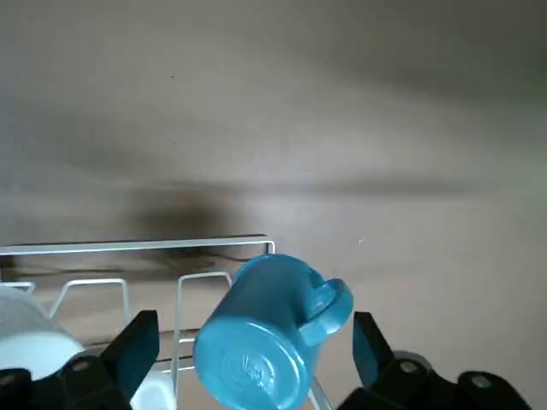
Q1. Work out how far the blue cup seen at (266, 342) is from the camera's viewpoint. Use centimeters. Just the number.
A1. 16.1

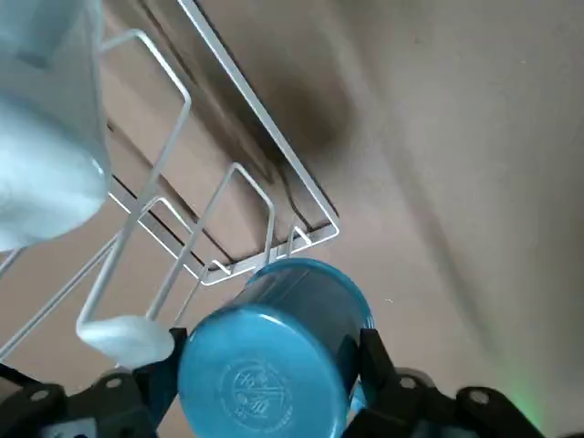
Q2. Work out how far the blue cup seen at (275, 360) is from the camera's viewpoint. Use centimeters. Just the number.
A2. 11.8

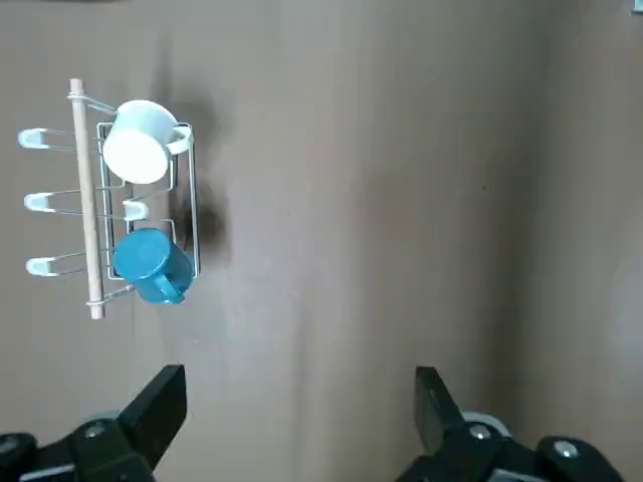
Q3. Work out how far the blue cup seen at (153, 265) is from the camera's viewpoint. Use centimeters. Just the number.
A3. 42.4

